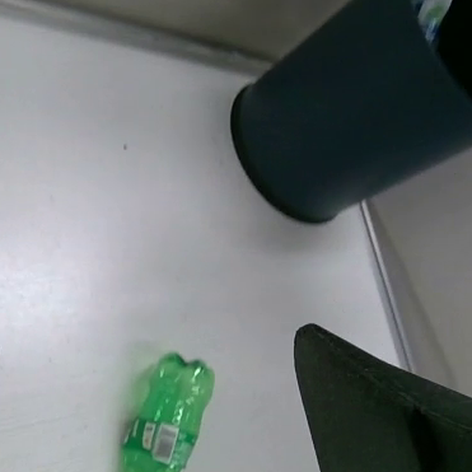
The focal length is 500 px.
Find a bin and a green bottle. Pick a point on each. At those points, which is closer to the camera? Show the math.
Bin: pixel (350, 107), depth ≈ 54.3 cm
Green bottle: pixel (164, 438), depth ≈ 43.7 cm
Compare the depths: 43.7 < 54.3
Answer: green bottle
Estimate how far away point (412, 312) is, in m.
0.799
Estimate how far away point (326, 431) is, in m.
0.122
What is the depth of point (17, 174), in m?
0.489
